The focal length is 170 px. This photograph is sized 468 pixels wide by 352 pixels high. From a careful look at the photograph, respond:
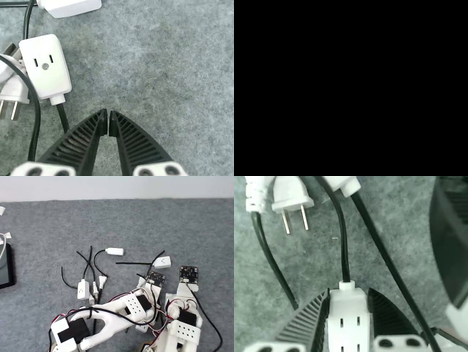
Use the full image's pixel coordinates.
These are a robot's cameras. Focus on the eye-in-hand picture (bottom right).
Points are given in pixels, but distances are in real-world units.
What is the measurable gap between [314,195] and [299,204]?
0.040 feet

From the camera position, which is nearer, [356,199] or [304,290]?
[356,199]

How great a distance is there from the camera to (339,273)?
0.116 m

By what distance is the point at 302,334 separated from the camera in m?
0.079

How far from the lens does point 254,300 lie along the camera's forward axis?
115 millimetres

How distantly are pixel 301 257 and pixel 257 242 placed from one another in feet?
0.091

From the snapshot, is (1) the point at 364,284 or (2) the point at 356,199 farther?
(1) the point at 364,284

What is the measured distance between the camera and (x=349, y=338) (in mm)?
103

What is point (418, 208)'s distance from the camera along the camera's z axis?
0.106 meters

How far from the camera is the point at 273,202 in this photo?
0.097 meters

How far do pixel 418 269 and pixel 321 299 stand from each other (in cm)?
7.3

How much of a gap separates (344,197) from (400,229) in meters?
0.042

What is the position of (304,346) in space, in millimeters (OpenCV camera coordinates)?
(-18, 35, 70)

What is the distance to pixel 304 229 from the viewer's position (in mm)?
103

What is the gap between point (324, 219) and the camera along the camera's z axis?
10.3 cm

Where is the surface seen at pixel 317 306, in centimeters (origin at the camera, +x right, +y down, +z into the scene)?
(-1.7, 2.6, 9.7)
